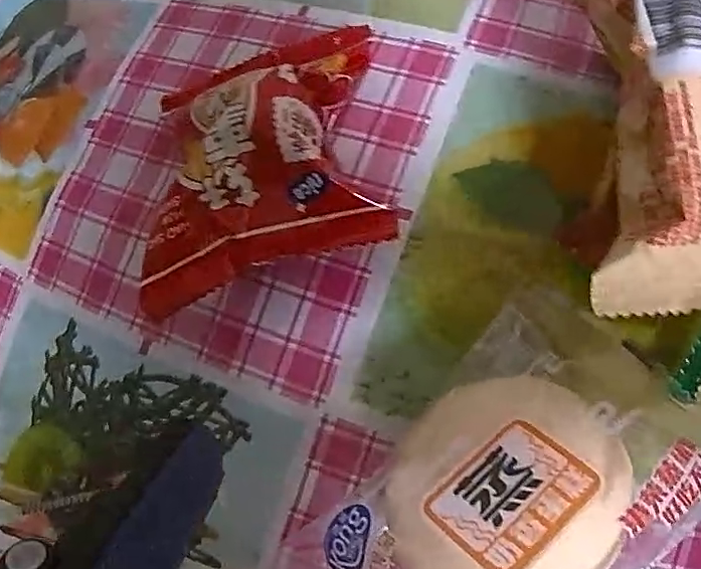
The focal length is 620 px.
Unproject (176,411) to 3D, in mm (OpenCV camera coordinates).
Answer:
(-44, 32, 149)

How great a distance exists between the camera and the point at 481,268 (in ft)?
0.485

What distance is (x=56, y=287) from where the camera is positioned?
16.6 cm

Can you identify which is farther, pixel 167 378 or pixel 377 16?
pixel 377 16

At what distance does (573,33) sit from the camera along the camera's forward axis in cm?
16.6

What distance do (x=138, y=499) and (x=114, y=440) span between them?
2.93 inches

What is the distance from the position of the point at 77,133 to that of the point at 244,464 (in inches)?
4.63

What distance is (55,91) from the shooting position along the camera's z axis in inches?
7.55

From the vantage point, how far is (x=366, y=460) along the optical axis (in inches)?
5.43

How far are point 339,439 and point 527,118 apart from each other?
98mm

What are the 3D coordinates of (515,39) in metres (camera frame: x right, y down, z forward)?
(0.047, -0.073, 0.168)

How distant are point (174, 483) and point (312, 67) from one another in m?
0.121

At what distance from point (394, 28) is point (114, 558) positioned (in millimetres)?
160

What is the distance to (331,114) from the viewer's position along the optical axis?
0.169 metres

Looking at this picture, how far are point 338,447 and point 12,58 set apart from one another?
0.621ft

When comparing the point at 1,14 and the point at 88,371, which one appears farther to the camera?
the point at 1,14

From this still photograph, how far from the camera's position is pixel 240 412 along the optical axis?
146 mm

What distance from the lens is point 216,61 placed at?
0.183 metres

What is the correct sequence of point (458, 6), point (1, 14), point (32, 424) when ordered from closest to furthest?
1. point (32, 424)
2. point (458, 6)
3. point (1, 14)

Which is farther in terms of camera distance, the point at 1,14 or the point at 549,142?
the point at 1,14

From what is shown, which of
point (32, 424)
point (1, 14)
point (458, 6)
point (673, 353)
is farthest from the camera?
point (1, 14)

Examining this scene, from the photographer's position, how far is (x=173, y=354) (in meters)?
0.154

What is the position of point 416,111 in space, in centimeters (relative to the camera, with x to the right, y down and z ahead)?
(1.8, -4.8, 16.5)
